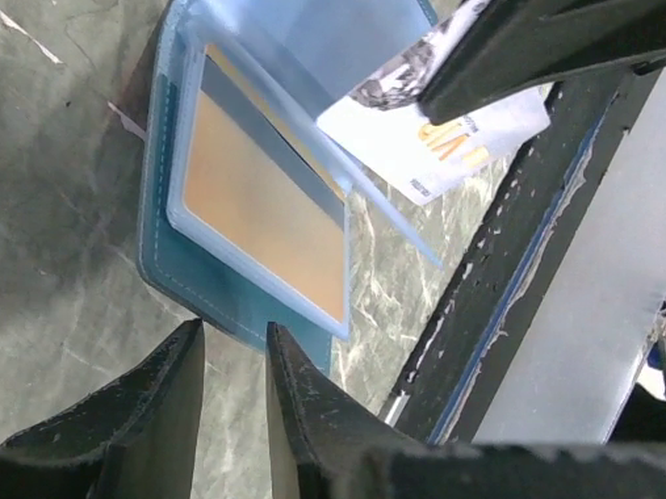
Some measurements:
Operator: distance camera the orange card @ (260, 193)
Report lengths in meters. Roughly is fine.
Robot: 0.16
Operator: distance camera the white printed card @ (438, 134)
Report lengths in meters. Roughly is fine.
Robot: 0.19
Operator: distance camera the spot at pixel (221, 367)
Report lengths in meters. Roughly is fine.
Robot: 0.21
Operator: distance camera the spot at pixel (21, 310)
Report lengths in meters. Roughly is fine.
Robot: 0.15
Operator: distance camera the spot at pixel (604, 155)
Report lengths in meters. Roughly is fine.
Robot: 0.44
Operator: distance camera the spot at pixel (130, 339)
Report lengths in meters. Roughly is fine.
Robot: 0.18
